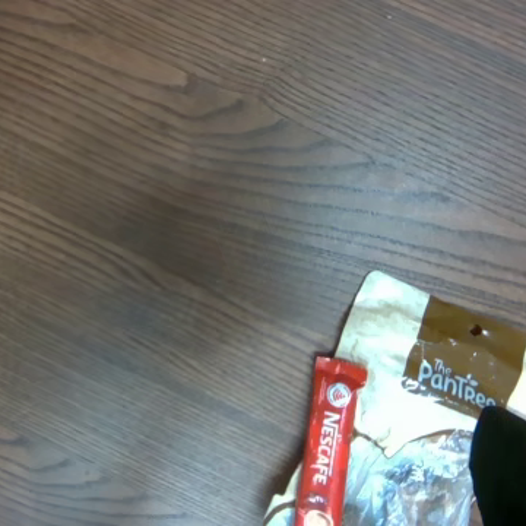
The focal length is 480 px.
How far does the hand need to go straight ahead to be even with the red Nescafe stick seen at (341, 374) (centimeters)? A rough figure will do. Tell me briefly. About 17 centimetres.
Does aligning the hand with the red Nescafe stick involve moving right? Yep
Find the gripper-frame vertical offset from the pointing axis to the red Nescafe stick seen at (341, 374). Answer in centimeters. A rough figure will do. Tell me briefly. Go 13 centimetres down.
